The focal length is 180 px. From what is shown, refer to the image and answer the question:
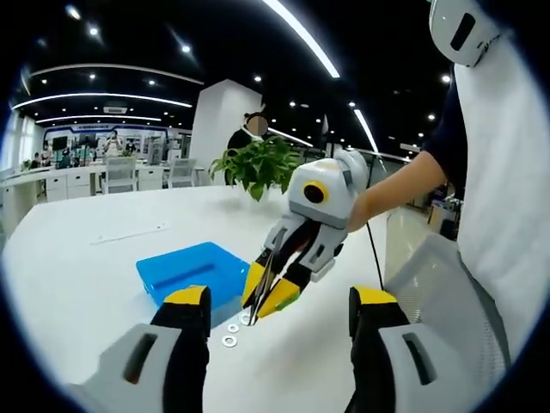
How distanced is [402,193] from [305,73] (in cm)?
351.9

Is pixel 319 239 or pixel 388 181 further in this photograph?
pixel 388 181

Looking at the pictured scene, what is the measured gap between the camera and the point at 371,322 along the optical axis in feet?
0.210

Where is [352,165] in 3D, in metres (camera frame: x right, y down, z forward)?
(0.078, -0.044, 0.177)

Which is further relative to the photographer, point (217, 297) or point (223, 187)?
point (223, 187)

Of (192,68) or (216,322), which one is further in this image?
(192,68)

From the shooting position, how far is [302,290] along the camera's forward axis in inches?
6.42

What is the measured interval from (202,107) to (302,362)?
4126mm

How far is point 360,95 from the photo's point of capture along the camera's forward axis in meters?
3.078

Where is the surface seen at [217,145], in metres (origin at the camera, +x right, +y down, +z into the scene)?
(-1.101, -1.105, 3.024)

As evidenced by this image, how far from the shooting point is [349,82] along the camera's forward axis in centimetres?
270.0

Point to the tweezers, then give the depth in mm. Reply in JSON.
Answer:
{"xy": [262, 288], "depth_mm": 164}

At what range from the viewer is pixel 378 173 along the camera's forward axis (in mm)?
5046

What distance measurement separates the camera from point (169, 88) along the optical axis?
3.115 m

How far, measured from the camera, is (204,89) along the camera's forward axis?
126.39 inches

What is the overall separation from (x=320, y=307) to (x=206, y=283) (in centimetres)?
20.2

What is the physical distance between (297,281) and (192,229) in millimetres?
437

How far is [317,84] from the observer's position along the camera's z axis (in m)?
3.041
